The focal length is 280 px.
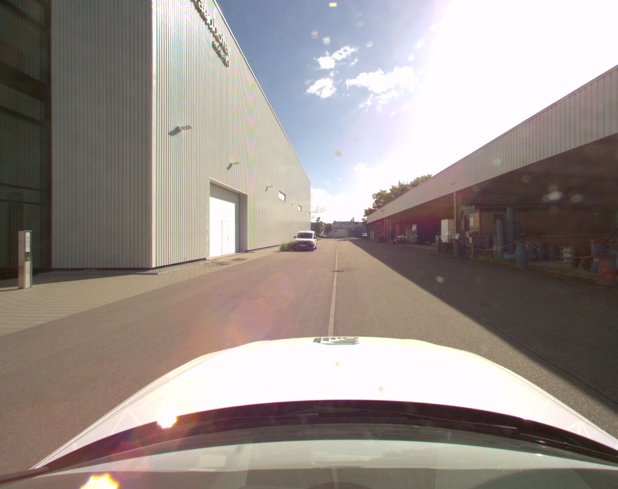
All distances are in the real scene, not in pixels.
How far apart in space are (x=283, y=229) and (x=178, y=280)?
26.8 m

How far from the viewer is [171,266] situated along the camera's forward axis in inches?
485

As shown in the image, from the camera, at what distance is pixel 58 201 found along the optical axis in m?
11.3

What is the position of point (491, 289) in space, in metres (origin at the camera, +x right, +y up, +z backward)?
(4.54, -1.11, -6.56)

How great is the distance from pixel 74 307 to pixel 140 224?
18.2ft

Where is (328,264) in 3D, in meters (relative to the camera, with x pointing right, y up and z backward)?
(1.07, -1.01, -14.43)

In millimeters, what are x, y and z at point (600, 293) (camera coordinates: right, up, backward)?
(6512, -1085, -5697)

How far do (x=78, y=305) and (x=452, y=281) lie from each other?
907 cm

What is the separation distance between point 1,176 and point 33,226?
8.02 ft

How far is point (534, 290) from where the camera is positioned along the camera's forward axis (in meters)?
6.25

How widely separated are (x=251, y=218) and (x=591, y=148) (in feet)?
68.8

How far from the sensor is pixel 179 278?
9.51 metres

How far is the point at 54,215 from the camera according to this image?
11276 mm

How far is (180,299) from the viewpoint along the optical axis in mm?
6553

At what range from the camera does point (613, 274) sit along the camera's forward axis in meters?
7.47

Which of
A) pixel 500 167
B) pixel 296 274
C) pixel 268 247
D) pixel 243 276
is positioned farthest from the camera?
pixel 268 247

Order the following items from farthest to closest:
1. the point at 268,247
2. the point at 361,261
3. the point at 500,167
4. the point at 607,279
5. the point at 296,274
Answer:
the point at 268,247 > the point at 361,261 > the point at 500,167 > the point at 296,274 > the point at 607,279

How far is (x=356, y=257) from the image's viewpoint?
58.4 feet

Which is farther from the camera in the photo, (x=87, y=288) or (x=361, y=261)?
(x=361, y=261)

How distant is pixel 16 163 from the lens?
11.4m

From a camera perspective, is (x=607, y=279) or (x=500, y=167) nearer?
(x=607, y=279)

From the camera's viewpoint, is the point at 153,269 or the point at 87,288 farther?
the point at 153,269

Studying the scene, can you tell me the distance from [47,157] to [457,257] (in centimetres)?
1870
